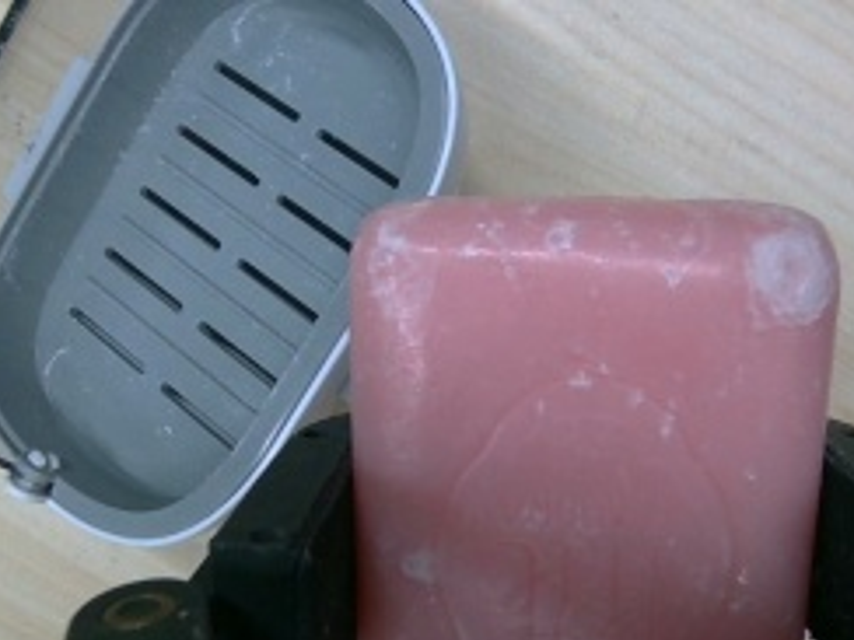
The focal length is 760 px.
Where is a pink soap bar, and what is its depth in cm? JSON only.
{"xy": [596, 337], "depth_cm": 7.3}
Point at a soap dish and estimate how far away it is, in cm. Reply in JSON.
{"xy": [159, 176], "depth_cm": 17.1}
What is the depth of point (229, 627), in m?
0.070
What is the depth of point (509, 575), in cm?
7.7
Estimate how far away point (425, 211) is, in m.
0.075
